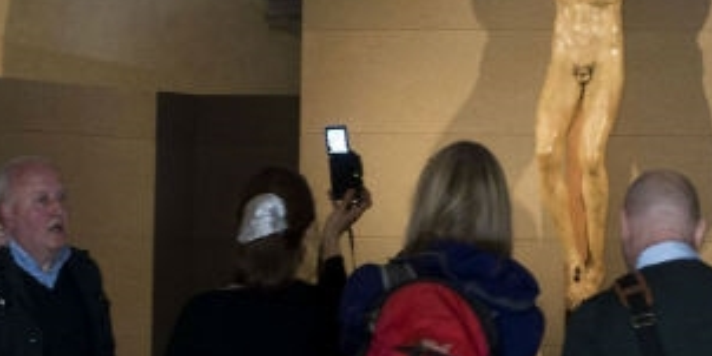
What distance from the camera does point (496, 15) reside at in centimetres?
771

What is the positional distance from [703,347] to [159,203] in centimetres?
499

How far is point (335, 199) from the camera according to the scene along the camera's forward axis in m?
4.59

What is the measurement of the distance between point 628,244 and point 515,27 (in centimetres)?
446

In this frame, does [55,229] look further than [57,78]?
No

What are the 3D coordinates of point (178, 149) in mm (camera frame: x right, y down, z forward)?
(-757, -121, 8013)

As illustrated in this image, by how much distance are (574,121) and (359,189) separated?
266 centimetres

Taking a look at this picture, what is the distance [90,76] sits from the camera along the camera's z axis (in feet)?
26.9

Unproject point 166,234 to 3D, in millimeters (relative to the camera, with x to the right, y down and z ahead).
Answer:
(-803, 239, 7980)

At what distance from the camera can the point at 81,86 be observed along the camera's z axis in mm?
7703

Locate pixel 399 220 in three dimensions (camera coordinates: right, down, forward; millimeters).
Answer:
(178, 173, 7669)

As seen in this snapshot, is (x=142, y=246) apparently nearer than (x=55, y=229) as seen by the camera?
No

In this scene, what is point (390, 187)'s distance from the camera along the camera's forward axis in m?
7.66

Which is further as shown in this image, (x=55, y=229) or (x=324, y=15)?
(x=324, y=15)

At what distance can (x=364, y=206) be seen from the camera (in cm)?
435

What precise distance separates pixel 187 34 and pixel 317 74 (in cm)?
90

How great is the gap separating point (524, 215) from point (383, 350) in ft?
14.4

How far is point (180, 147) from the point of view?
802cm

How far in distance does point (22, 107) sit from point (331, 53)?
4.15ft

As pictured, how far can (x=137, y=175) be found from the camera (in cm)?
785

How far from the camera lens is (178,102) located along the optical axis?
8.03m
